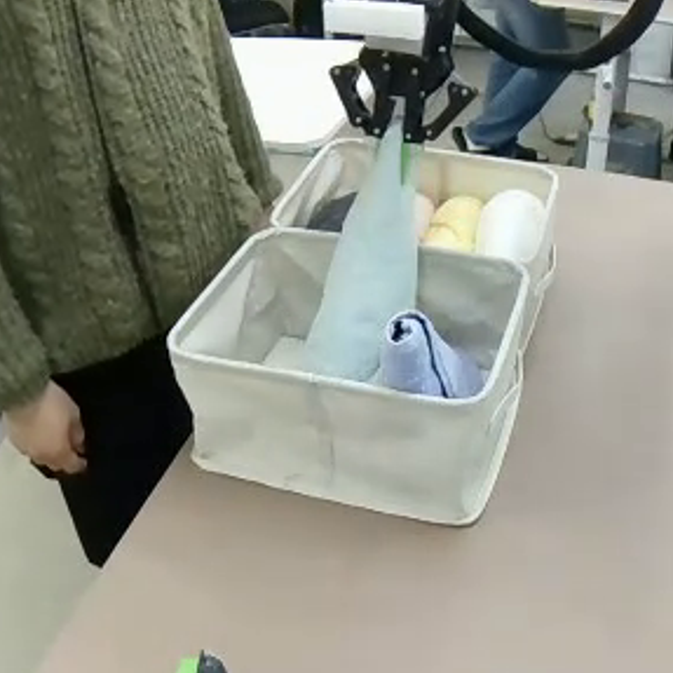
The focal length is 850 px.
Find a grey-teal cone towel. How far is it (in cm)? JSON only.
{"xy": [369, 261], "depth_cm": 72.0}
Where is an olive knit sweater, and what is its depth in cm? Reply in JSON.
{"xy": [38, 99], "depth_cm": 69.4}
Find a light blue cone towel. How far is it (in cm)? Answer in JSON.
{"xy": [425, 350], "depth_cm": 64.2}
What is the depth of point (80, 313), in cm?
81.9
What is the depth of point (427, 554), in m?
0.703
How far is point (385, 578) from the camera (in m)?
0.685
